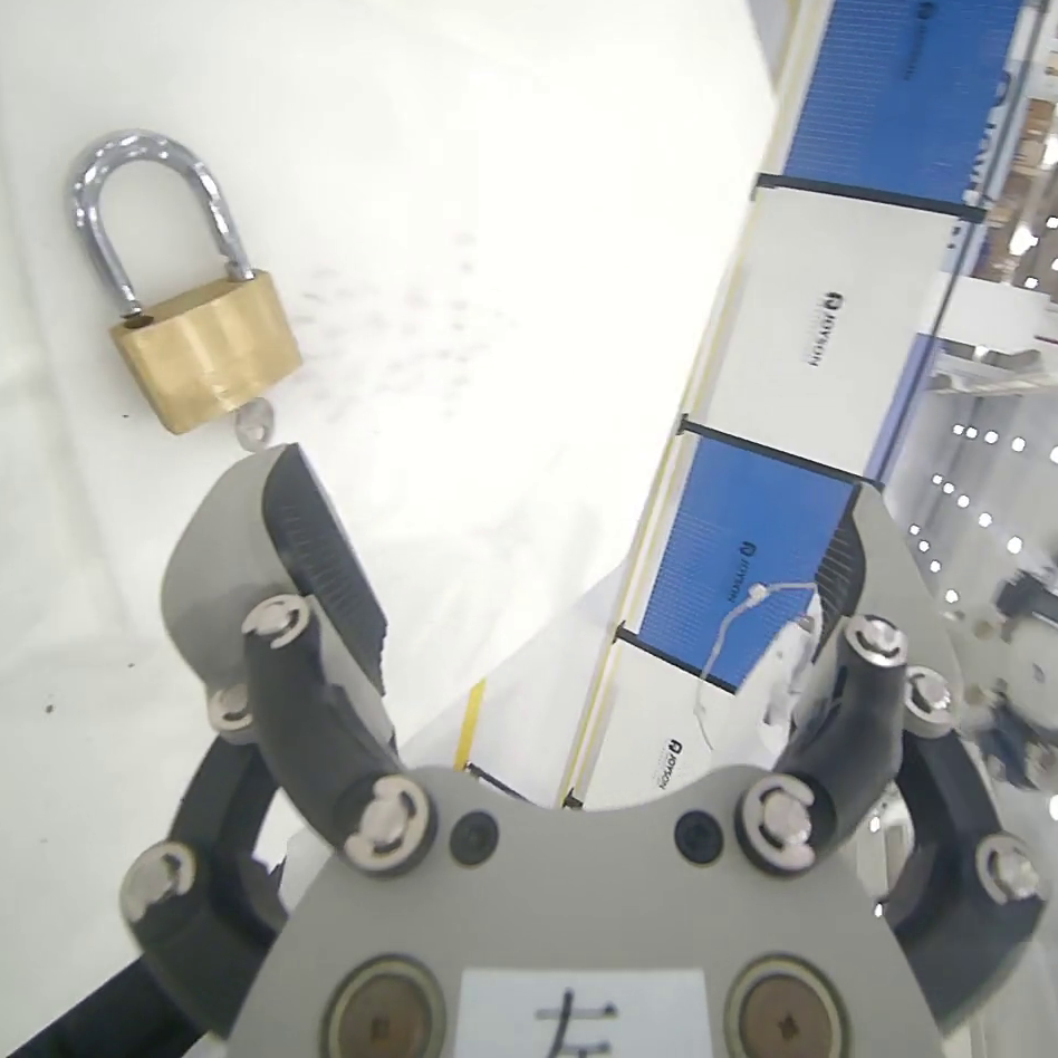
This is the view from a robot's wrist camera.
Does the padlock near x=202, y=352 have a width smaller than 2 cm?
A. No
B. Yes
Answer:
A
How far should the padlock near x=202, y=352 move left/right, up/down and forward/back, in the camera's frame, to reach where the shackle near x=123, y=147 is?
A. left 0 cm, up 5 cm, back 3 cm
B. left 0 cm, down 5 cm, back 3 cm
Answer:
A
